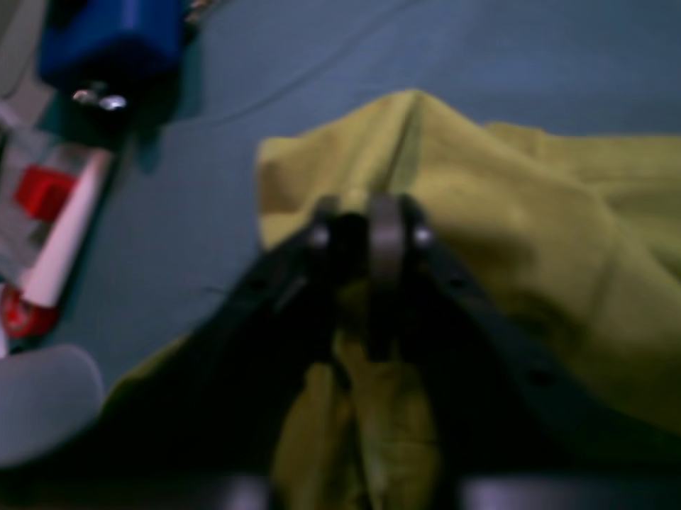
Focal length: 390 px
<question>Say whether the point at 667,147 is located less than 300 millimetres from the camera that shot this. Answer yes or no.</question>
<answer>Yes.</answer>
<question>The point at 667,147 is how far from the point at 662,124?</question>
<answer>28 millimetres.</answer>
<question>For this image, determine the depth of the point at 251,229.</question>
<answer>235 millimetres.</answer>
